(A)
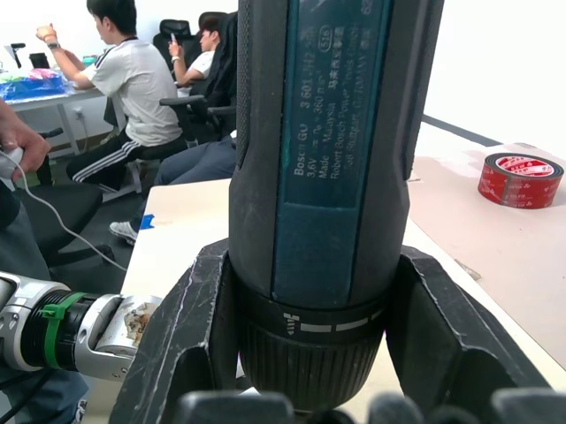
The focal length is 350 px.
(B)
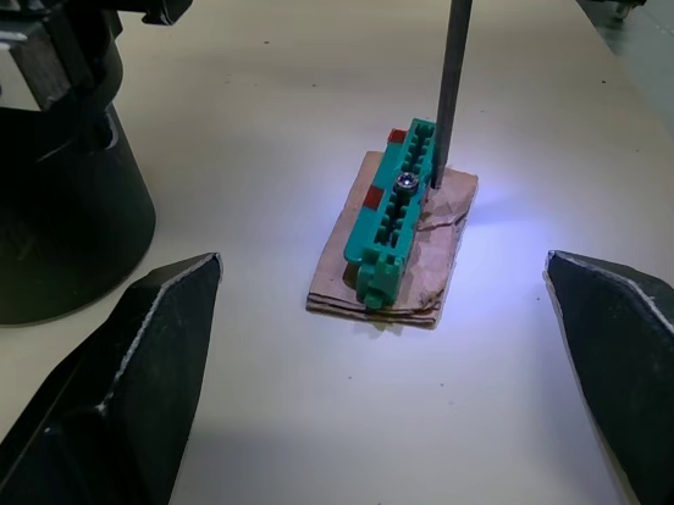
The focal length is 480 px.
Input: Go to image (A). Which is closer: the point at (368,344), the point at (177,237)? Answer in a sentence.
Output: Of the point at (368,344) and the point at (177,237), the shallower in depth is the point at (368,344).
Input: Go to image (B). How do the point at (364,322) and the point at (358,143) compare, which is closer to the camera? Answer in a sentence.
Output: Of the point at (364,322) and the point at (358,143), the shallower in depth is the point at (364,322).
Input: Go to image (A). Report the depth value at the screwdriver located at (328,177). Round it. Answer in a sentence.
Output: From where the picture was taken, the screwdriver located at (328,177) is about 2 in away.
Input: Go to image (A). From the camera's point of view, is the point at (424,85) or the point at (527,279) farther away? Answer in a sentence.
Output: Of the point at (527,279) and the point at (424,85), the more remote from the camera is the point at (527,279).
